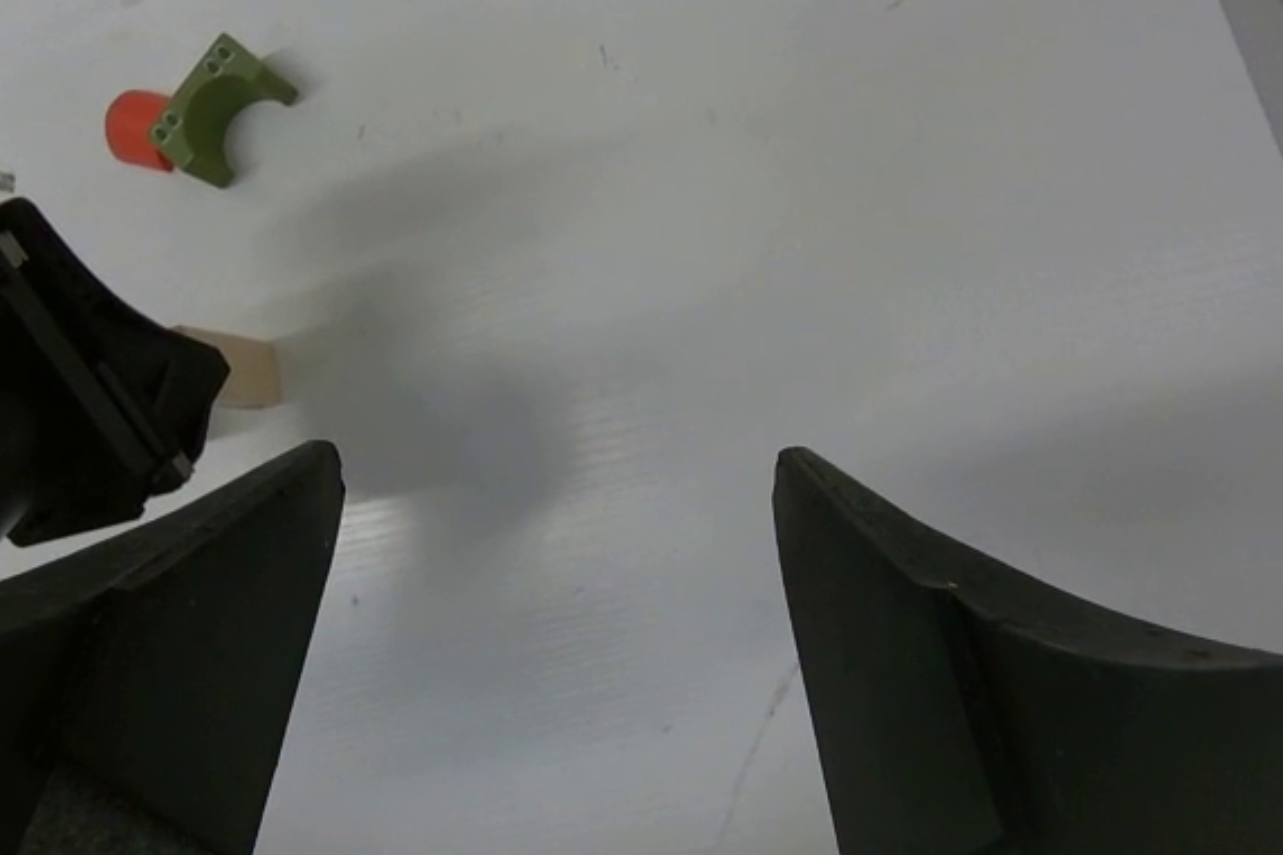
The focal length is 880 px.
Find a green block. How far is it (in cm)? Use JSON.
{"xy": [232, 77], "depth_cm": 39.1}
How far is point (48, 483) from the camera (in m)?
0.25
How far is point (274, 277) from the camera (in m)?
0.40
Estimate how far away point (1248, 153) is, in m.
0.33
